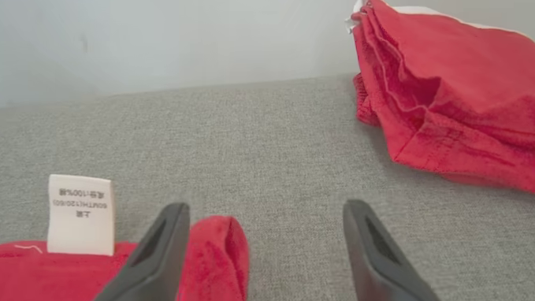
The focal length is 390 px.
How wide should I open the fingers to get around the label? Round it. 3cm
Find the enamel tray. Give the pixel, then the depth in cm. I don't see the enamel tray anywhere in the frame.
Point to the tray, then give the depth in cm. I don't see the tray anywhere in the frame.
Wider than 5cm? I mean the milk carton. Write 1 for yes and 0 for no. The camera can't see the milk carton from here.
